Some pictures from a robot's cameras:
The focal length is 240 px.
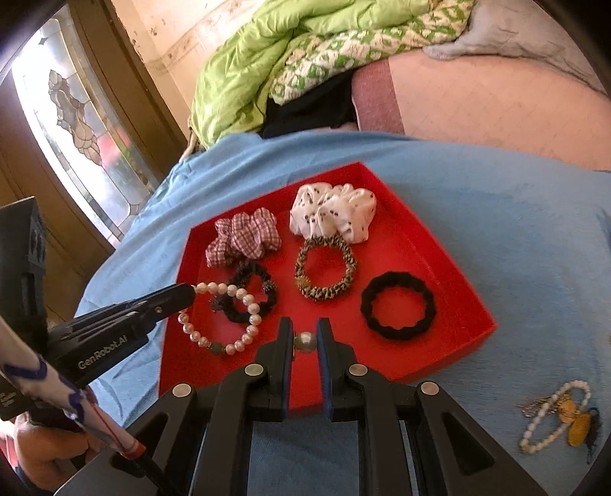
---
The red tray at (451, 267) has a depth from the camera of fourteen centimetres.
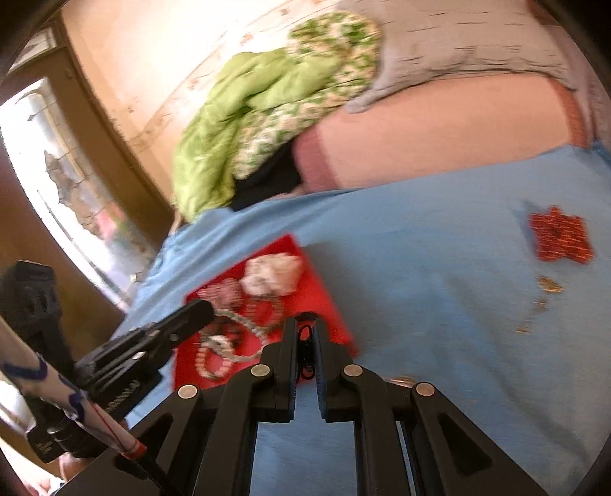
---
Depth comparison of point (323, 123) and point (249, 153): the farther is point (249, 153).
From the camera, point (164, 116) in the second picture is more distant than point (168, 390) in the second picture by fifty-three centimetres.
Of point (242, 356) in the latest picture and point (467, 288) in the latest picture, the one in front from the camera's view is point (467, 288) in the latest picture.
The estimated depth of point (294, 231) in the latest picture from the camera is forty-six centimetres.
